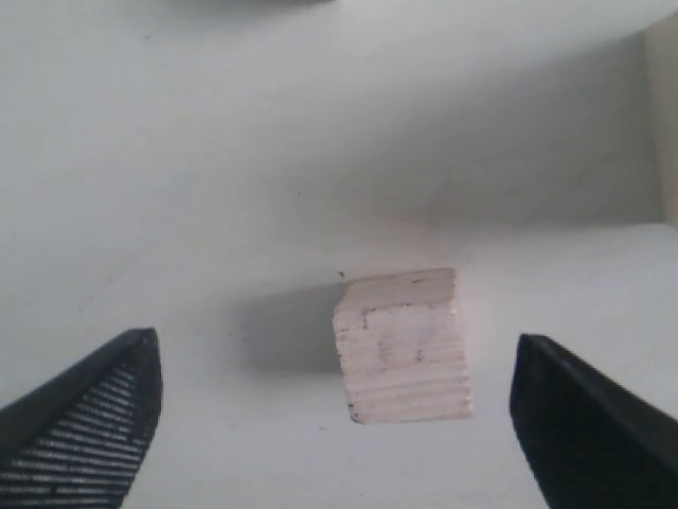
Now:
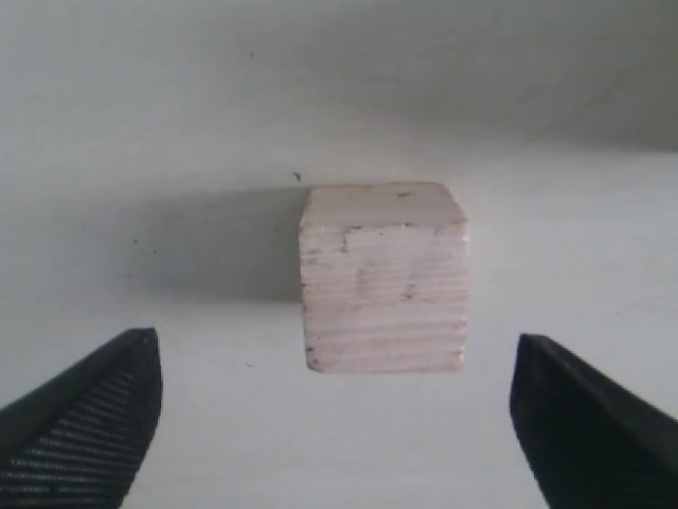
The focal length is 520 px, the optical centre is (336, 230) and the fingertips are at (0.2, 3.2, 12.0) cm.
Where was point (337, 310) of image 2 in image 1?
[367, 373]
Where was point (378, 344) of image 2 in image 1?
[402, 398]
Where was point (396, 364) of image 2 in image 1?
[419, 414]
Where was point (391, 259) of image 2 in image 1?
[401, 331]
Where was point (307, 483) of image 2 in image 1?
out of view
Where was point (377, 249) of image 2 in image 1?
[389, 324]
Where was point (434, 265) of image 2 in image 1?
[434, 334]
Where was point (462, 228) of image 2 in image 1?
[449, 303]
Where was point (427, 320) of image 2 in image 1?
[437, 377]
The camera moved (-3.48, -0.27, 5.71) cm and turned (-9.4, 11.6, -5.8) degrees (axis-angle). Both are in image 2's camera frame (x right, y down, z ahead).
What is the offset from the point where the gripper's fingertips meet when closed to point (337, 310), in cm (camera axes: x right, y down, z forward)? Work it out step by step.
In image 1: (367, 373)
Lens distortion: small
Corrected for the turn = (367, 373) rotated by (9.4, -11.6, 5.8) degrees = (252, 282)
Disparity in x = 252 - 337 = -85 px
Pixels from centre = 252 - 336 = -84 px
Depth = (focal length × move right - pixels from centre × move ahead) / disparity = (520 × (-3.48) - (-84) × 5.71) / (-85) = (-1809.6 - (-479.64)) / (-85) = -1329.96 / (-85) = 15.6 cm
Right of the camera = (x - centre x) × depth / focal length = (337 - 336) × 15.6 / 520 = 0.0 cm
Down from the camera = (y - centre y) × depth / focal length = (310 - 230) × 15.6 / 520 = 2.4 cm
Offset = (right, down, depth) - fingertips = (0.0, 2.4, 15.6) - (0.2, 3.2, 12.0) = (-0.2, -0.8, 3.6) cm
Between the fingers? no
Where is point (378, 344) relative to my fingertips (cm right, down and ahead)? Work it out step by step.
In image 1: (402, 398)
Lens distortion: small
Corrected for the turn = (402, 398) rotated by (9.4, -11.6, 5.8) degrees = (283, 308)
Disparity in x = 283 - 378 = -95 px
Pixels from centre = 283 - 336 = -53 px
Depth = (focal length × move right - pixels from centre × move ahead) / disparity = (520 × (-3.48) - (-53) × 5.71) / (-95) = (-1809.6 - (-302.63)) / (-95) = -1506.97 / (-95) = 15.9 cm
Right of the camera = (x - centre x) × depth / focal length = (378 - 336) × 15.9 / 520 = 1.3 cm
Down from the camera = (y - centre y) × depth / focal length = (344 - 230) × 15.9 / 520 = 3.5 cm
Offset = (right, down, depth) - fingertips = (1.3, 3.5, 15.9) - (0.2, 3.2, 12.0) = (1.1, 0.3, 3.9) cm
Between the fingers? no
